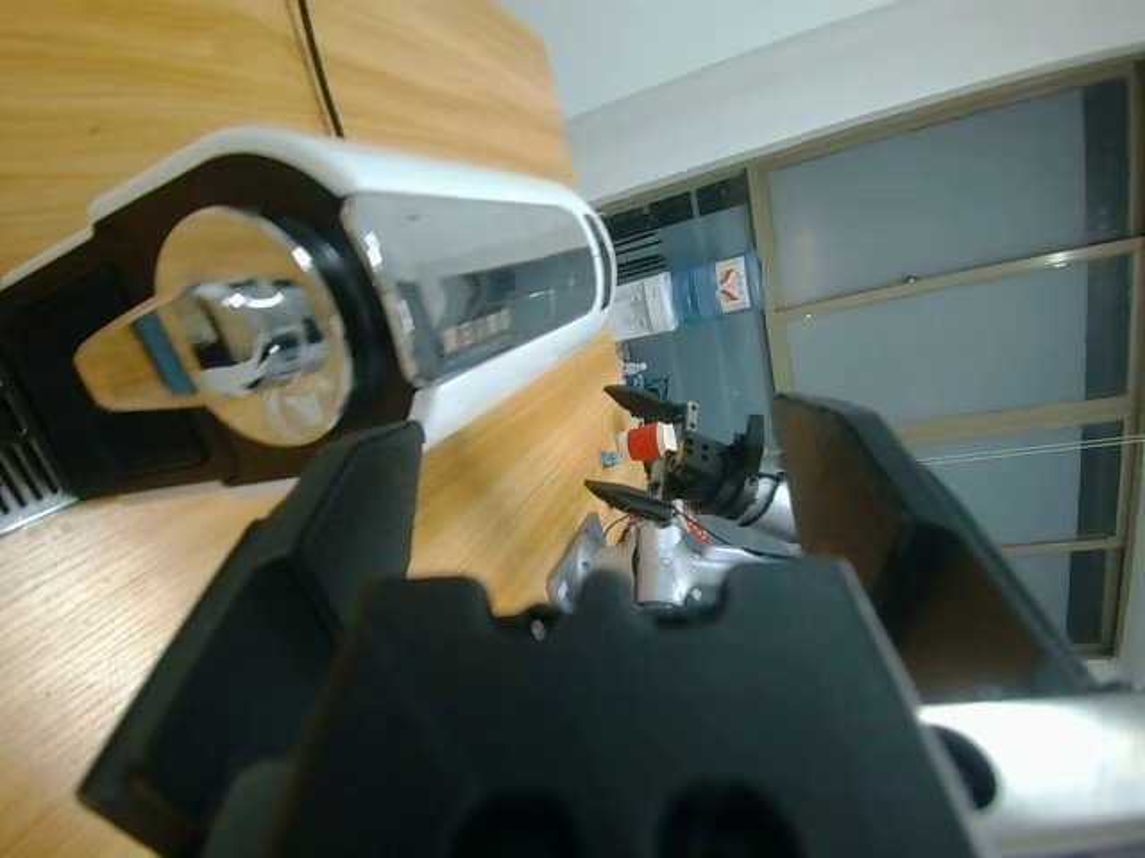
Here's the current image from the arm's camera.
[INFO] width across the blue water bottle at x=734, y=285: 200 millimetres
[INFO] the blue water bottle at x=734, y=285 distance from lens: 2083 millimetres
